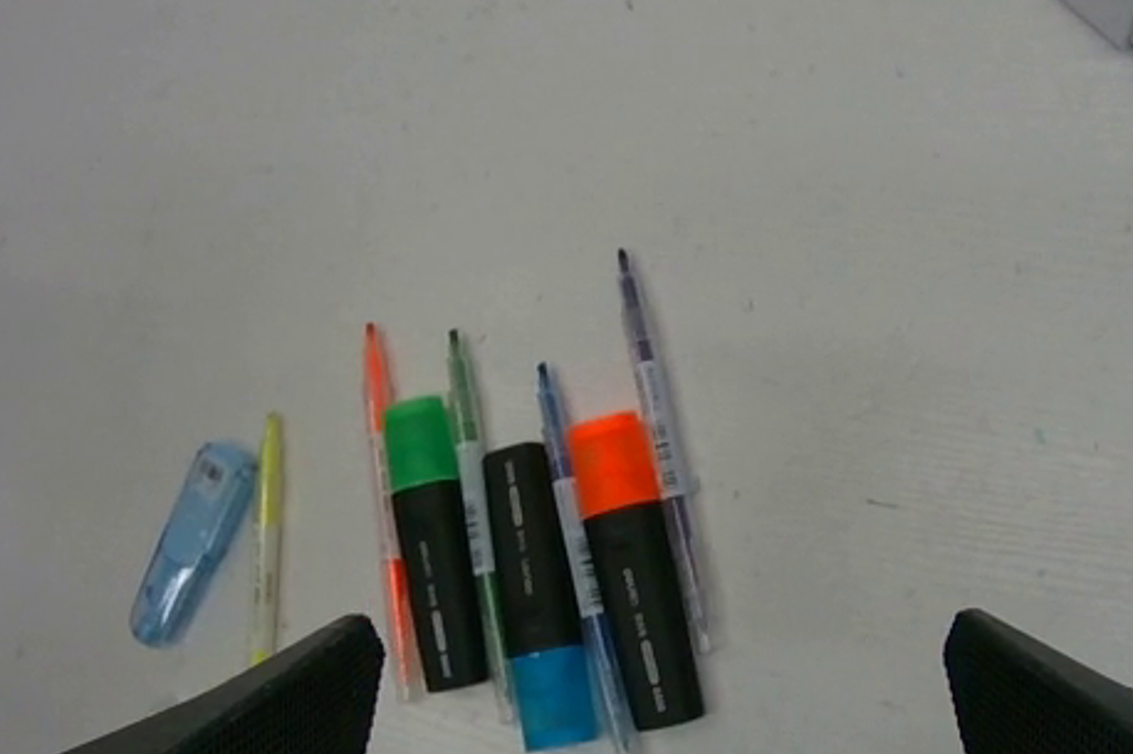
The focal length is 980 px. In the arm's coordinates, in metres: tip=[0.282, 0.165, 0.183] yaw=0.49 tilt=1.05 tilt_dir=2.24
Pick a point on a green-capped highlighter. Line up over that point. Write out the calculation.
Green-capped highlighter: pixel (424, 473)
Spot straight below the gripper: (836, 627)
Offset right in the picture ≈ -0.143 m
Offset up in the picture ≈ 0.055 m
Picture right, in the arm's axes = (cos(yaw), sin(yaw)) = (cos(0.49), sin(0.49)) = (0.882, 0.471)
Picture up, in the arm's axes = (-sin(yaw), cos(yaw)) = (-0.471, 0.882)
Move = offset right · picture right + offset up · picture up = -0.143 · (0.882, 0.471) + 0.055 · (-0.471, 0.882) = (-0.152, -0.019) m
Goal = tip + move = (0.282, 0.165) + (-0.152, -0.019) = (0.130, 0.146) m
Distance to move = √((-0.152)² + (-0.019)²) = 0.153 m
Lined up before moving (within 0.02 m)? 0.153 ≥ 0.02, so no
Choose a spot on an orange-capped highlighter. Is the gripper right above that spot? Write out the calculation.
Orange-capped highlighter: pixel (612, 453)
Spot straight below the gripper: (836, 627)
Offset right in the picture ≈ -0.071 m
Offset up in the picture ≈ 0.057 m
Picture right, in the arm's axes = (cos(yaw), sin(yaw)) = (cos(0.49), sin(0.49)) = (0.882, 0.471)
Picture up, in the arm's axes = (-sin(yaw), cos(yaw)) = (-0.471, 0.882)
Move = offset right · picture right + offset up · picture up = -0.071 · (0.882, 0.471) + 0.057 · (-0.471, 0.882) = (-0.089, 0.017) m
Goal = tip + move = (0.282, 0.165) + (-0.089, 0.017) = (0.193, 0.182) m
Distance to move = √((-0.089)² + 0.017²) = 0.091 m
Lined up (within 0.02 m)? 0.091 ≥ 0.02, so no
